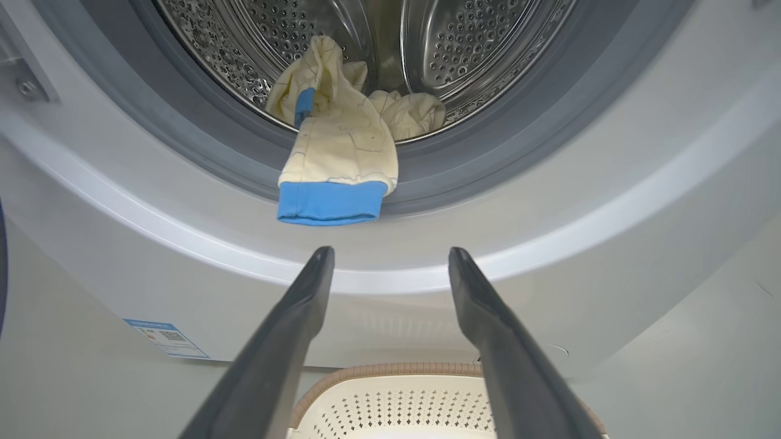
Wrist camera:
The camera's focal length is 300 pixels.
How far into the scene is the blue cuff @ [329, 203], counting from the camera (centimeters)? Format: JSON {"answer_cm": 19.4}
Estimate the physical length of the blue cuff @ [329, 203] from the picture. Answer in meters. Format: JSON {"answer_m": 0.066}
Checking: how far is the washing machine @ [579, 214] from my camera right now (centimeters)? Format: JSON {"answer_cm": 22.2}
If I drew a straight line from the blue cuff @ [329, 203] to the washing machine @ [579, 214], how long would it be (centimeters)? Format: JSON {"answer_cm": 18.3}
